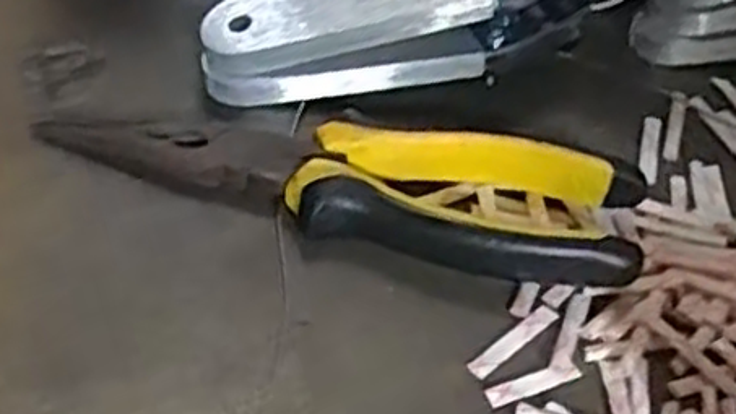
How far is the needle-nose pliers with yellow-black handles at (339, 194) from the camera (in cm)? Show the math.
Endpoints: (32, 125), (631, 198)
True size ≈ 19.3 cm
Size in the image = √((631 − 32)² + (198 − 125)²) = 603 px
Focal length ≈ 1000 px
Distance from the camera = focal length × true size / size in the image = 1000 × 19.3 / 603 = 32.0 cm
